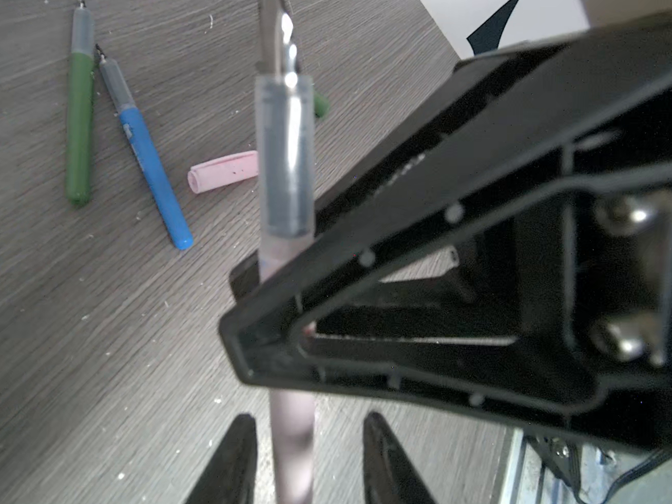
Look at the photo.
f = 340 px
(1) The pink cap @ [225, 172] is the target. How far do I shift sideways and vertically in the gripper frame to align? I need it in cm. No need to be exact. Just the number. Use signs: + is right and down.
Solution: -5, -3
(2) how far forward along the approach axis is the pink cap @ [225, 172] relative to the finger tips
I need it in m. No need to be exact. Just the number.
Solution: 0.15
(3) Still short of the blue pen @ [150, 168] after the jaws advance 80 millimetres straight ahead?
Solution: yep
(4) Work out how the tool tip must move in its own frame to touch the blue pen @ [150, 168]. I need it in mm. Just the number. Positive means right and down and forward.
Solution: -85, -35, 125
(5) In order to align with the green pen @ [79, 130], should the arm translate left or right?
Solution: left
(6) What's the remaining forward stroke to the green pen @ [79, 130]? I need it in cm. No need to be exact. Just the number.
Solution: 12
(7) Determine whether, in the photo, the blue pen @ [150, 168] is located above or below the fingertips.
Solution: above
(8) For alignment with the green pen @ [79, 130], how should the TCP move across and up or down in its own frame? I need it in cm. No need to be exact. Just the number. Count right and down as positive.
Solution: -12, -6
